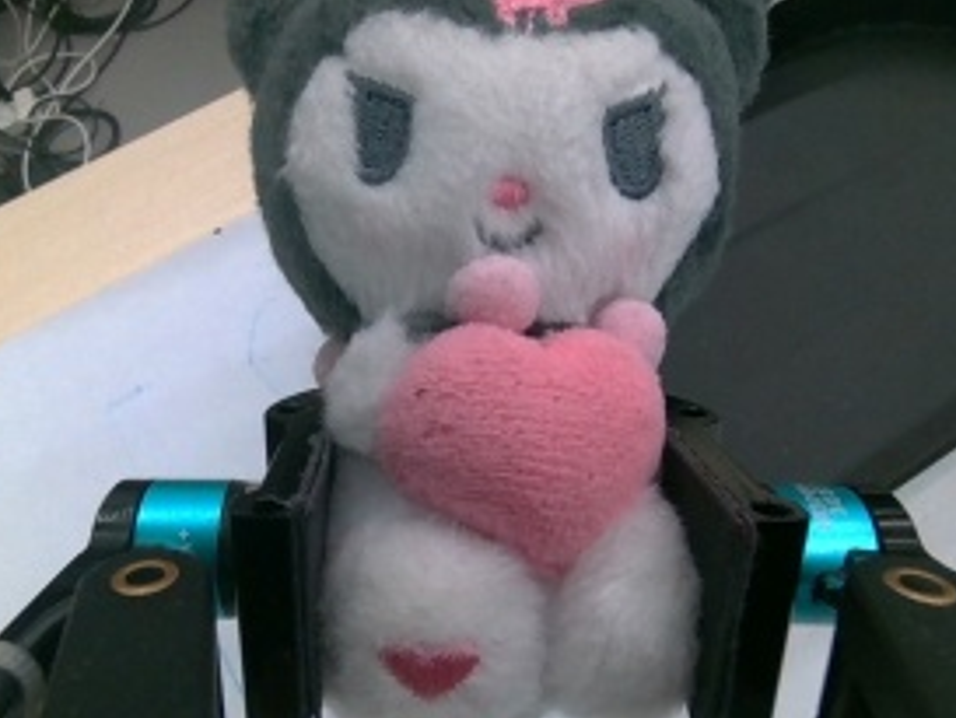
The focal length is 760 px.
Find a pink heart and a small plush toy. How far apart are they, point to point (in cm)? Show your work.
Pink heart: at (527, 422), depth ~ 6.8 cm
Small plush toy: at (499, 127), depth ~ 6.8 cm
Difference across the image ~ 2.6 cm
Depth difference = 6.8 - 6.8 = 0.0 cm
Distance = sqrt(difference across the image**2 + depth difference**2) = sqrt(2.6**2 + 0.0**2) = 2.6 cm
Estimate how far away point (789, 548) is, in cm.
7.1
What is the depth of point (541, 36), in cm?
6.8
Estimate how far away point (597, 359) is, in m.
0.07
